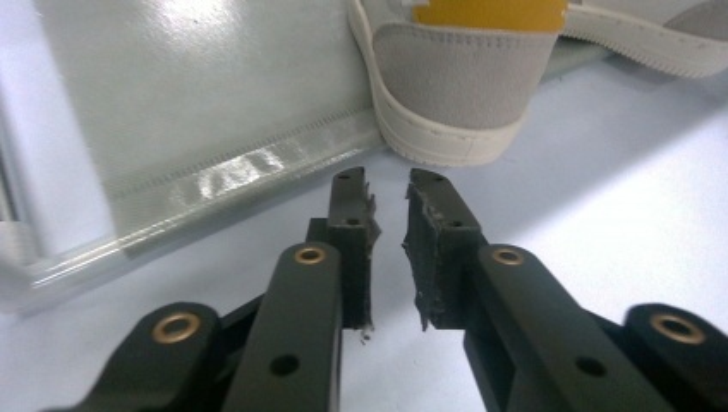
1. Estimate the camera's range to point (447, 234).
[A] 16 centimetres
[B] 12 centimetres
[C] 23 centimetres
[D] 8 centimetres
D
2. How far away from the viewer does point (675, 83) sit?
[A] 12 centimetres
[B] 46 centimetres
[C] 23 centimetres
C
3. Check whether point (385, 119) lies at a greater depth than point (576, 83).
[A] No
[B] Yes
A
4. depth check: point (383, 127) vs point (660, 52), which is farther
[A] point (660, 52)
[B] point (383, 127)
A
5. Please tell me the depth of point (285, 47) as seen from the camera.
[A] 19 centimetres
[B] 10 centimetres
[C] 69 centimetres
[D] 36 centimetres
A
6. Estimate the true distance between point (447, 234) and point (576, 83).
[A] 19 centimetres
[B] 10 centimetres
A
